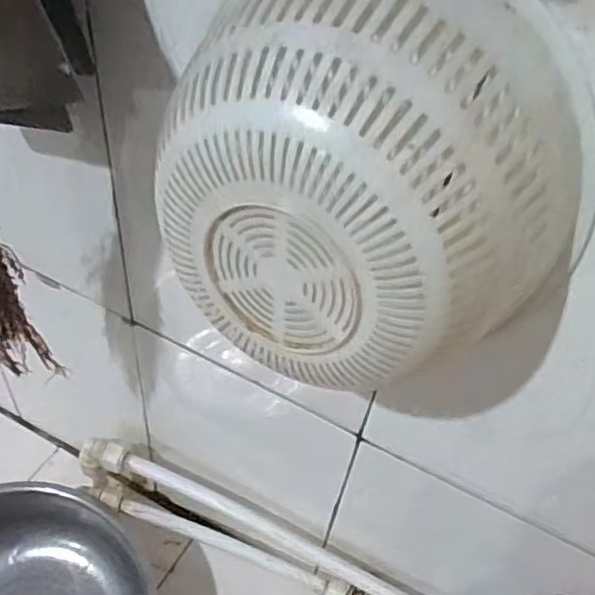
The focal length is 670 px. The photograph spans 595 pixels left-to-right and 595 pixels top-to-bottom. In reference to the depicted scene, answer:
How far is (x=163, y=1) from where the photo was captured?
352 millimetres

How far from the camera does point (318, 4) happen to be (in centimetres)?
26.9

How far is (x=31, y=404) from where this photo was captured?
763mm

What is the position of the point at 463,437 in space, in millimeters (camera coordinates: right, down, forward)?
(105, 92, 428)

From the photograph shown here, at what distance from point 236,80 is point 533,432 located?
0.843 ft

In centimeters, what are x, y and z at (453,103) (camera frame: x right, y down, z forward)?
(5.2, -6.2, 25.5)

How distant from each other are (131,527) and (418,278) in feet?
1.78

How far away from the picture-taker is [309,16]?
26.7 cm

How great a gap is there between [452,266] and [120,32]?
0.22 metres

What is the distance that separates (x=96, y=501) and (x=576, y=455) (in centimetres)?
46.4

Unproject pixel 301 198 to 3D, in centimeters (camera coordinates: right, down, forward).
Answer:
(0.0, -3.4, 26.6)

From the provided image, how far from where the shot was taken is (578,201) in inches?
11.86

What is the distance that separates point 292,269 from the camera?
29.1 cm

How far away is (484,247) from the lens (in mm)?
269

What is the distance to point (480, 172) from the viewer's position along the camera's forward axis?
10.13 inches

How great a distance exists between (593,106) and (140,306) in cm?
34.2

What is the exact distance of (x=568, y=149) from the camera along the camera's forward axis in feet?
0.94
